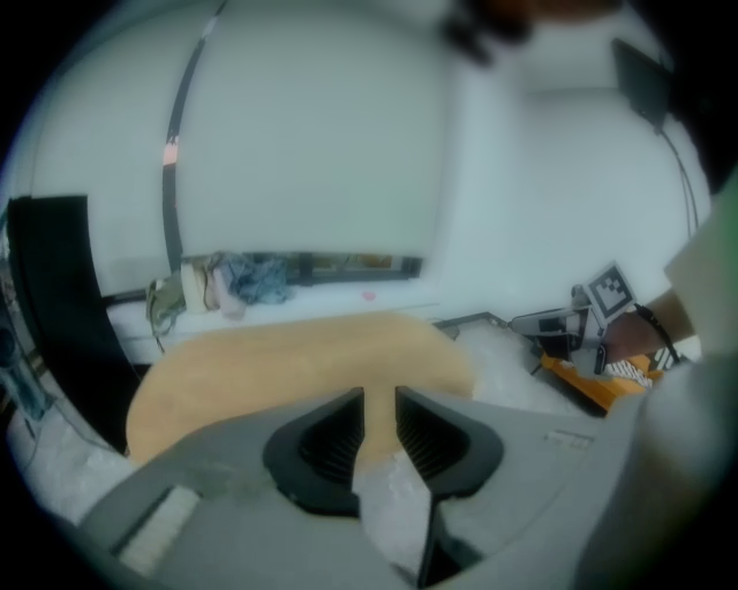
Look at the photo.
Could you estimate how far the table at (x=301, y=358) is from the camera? ~0.448 m.
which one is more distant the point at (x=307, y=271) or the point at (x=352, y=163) The point at (x=307, y=271).
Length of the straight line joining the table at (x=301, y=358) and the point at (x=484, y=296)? ~1.781 m.
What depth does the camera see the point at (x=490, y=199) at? ~1.118 m.
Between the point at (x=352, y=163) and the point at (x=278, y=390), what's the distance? ~1.114 m.
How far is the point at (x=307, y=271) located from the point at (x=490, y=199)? ~1.495 m.
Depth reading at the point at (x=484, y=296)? ~1.600 m.
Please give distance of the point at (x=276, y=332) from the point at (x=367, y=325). ~0.326 m.
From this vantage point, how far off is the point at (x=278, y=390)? ~0.346 m.
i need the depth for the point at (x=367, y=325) ~0.646 m.
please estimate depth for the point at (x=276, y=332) ~0.542 m.
